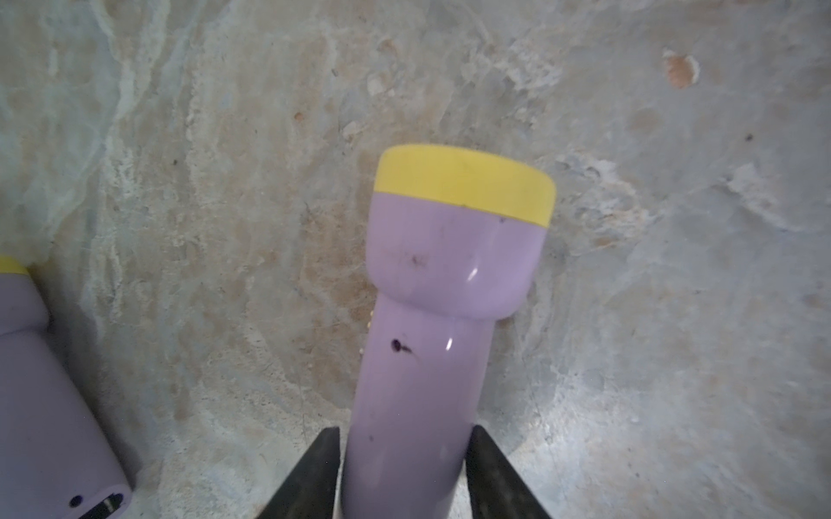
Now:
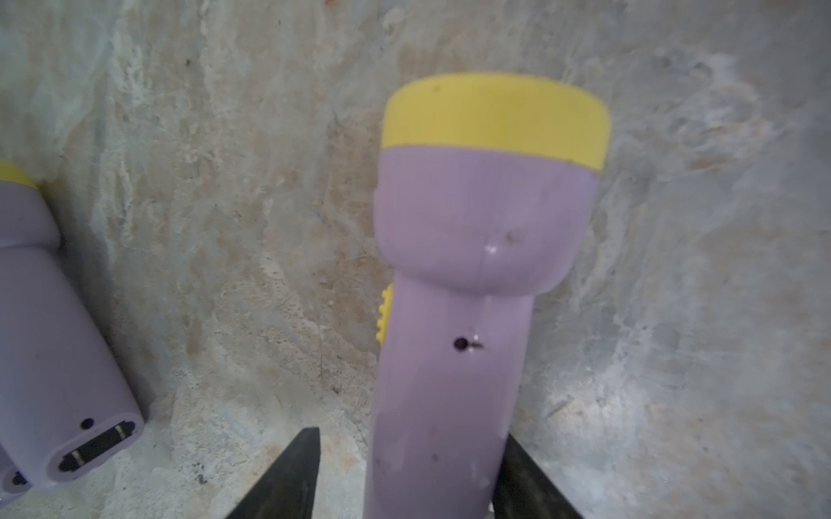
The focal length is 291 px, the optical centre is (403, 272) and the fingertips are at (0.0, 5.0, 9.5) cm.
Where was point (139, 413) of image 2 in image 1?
[127, 483]
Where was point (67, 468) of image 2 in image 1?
out of view
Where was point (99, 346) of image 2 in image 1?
[87, 419]
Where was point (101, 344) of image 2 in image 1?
[88, 417]
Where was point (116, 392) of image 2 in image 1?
[103, 464]
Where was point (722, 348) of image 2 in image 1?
[637, 388]
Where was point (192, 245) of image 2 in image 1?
[180, 319]
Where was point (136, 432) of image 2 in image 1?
[125, 503]
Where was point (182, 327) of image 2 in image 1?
[170, 395]
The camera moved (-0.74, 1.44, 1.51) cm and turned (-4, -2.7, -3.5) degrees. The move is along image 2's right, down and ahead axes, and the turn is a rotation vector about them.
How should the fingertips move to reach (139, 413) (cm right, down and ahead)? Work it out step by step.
In image 1: (127, 483)
Lens distortion: small, but non-square pixels can throw off triangulation
Estimated depth ≈ 12.8 cm
Right of the camera ≈ -11.7 cm
Down from the camera ≈ 5.8 cm
From the fingertips = (right, down, depth) - fingertips = (-11.7, 5.8, 12.8) - (0.0, 5.0, 9.5) = (-11.7, 0.8, 3.3) cm
Between the fingers? no
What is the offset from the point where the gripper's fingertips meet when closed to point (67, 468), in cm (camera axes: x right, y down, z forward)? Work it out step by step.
In image 1: out of view, so can't triangulate
Estimated depth ≈ 10.7 cm
Right of the camera ≈ -12.5 cm
Down from the camera ≈ 6.8 cm
From the fingertips = (right, down, depth) - fingertips = (-12.5, 6.8, 10.7) - (0.0, 5.0, 9.5) = (-12.5, 1.8, 1.2) cm
Between the fingers? no
